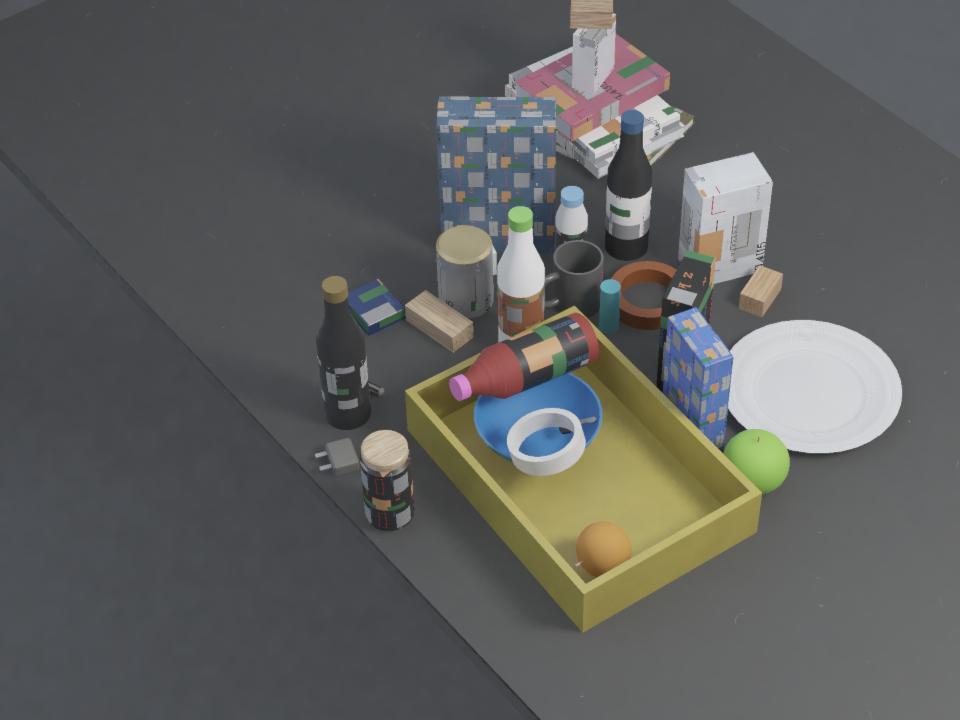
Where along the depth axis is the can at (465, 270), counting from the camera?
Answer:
approx. 2.56 metres
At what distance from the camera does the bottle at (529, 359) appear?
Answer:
approx. 2.41 metres
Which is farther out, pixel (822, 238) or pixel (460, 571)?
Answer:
pixel (822, 238)
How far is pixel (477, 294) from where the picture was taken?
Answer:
approx. 2.60 metres
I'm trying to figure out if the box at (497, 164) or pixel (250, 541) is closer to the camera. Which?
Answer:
the box at (497, 164)
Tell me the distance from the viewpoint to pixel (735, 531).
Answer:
approx. 2.34 metres
